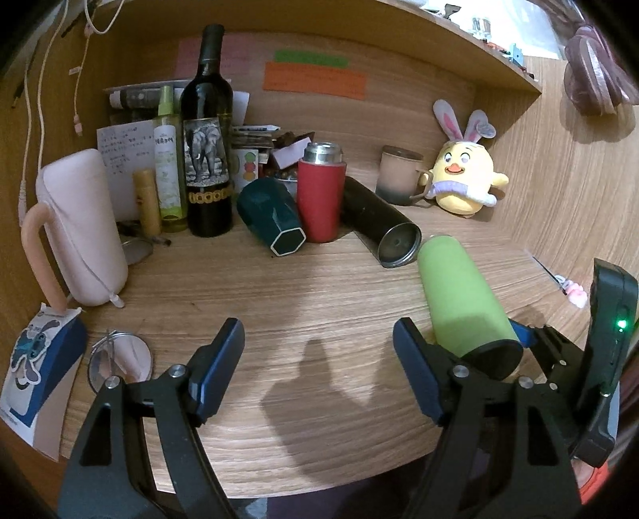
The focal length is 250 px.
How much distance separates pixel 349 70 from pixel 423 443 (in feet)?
1.847

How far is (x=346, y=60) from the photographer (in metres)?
0.362

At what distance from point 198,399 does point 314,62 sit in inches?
20.35

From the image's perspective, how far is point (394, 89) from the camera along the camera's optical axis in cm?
41.2

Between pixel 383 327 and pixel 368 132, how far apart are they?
0.418 metres

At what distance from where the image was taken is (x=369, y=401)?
0.152 metres

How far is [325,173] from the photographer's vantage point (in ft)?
0.893

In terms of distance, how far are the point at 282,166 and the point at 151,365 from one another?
0.351 m

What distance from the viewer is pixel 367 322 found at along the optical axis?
21.9 centimetres

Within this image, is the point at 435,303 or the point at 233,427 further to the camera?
the point at 435,303

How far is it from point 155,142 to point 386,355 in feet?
1.195

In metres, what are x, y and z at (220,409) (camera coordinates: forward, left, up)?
(0.133, 0.066, -0.100)

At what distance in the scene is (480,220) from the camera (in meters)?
0.495

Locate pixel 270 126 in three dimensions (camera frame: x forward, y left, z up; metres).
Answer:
(0.334, 0.072, 0.207)

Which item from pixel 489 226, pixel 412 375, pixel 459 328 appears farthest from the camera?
pixel 489 226

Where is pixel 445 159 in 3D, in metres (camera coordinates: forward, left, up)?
(0.462, -0.283, 0.226)

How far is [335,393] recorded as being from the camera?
15.6 centimetres

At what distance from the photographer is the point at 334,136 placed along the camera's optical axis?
458 millimetres

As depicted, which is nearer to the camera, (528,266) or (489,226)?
(528,266)

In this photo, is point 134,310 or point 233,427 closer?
point 233,427

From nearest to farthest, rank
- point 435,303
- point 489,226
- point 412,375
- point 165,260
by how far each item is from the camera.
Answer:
1. point 412,375
2. point 435,303
3. point 165,260
4. point 489,226

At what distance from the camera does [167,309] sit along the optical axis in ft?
0.661

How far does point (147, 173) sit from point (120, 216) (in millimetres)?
99
